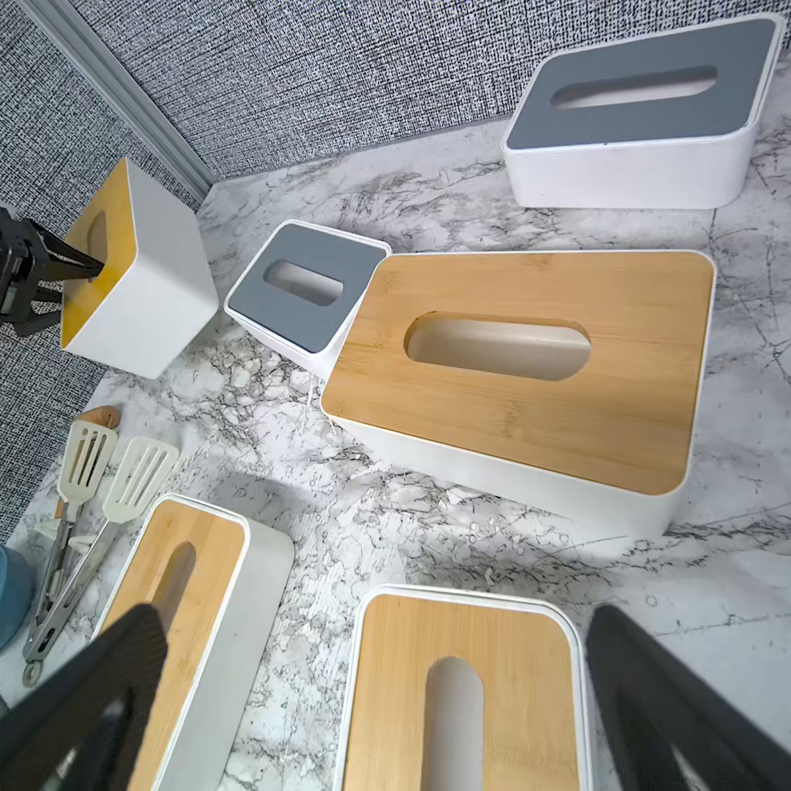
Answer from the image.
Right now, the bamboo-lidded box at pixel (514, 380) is 17.7 cm from the gripper tips.
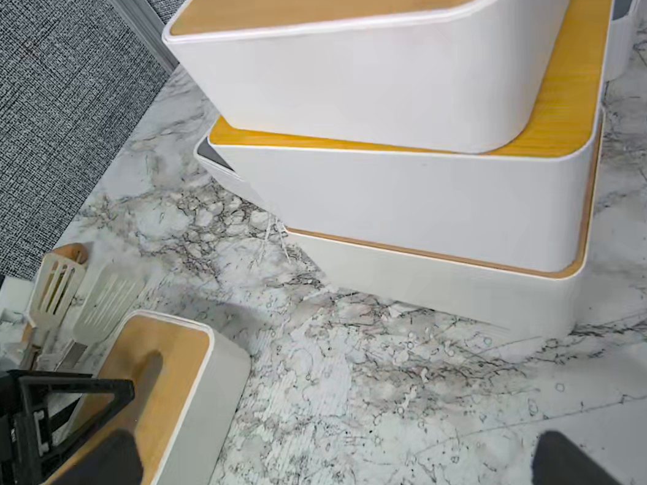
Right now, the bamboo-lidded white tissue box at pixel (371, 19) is 12.7 cm from the gripper tips.
